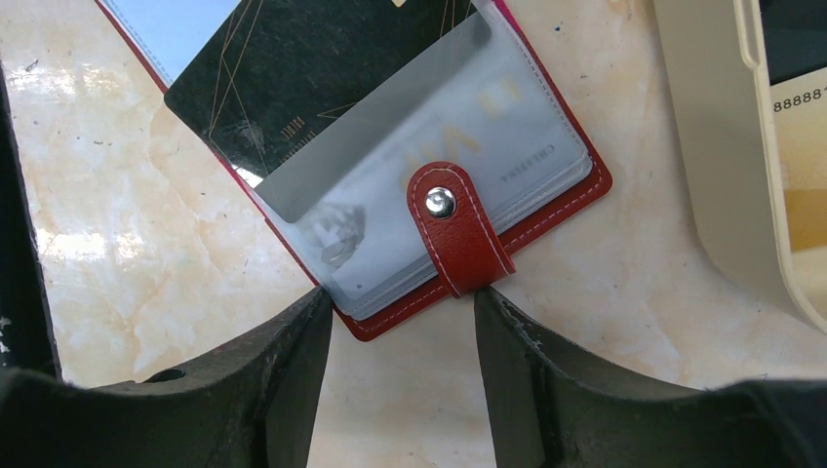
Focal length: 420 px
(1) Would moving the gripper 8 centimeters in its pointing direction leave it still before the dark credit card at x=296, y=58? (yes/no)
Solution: no
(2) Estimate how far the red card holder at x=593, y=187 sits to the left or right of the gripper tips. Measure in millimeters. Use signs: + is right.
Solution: +60
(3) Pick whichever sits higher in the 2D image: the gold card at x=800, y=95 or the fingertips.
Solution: the gold card at x=800, y=95
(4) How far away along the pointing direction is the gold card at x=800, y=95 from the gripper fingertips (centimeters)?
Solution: 2.3
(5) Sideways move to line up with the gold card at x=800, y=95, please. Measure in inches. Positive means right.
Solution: +4.3
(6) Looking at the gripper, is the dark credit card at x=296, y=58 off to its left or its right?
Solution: left
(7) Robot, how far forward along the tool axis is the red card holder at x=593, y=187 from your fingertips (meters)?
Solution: 0.017
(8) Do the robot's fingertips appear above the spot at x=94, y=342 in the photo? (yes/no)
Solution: yes
